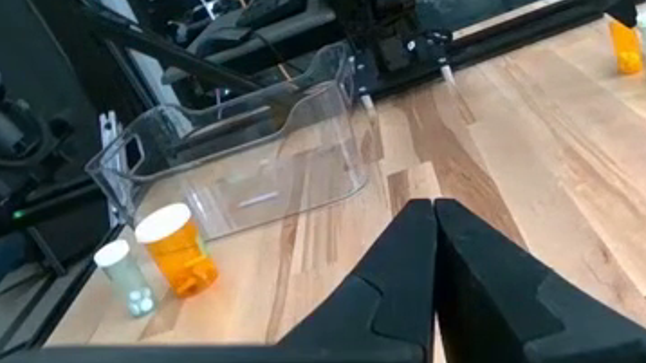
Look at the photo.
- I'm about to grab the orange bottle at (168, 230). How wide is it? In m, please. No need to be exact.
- approx. 0.04 metres
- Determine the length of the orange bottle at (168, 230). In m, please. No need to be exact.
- approx. 0.07 metres
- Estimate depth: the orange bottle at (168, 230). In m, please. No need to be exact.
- approx. 0.45 metres
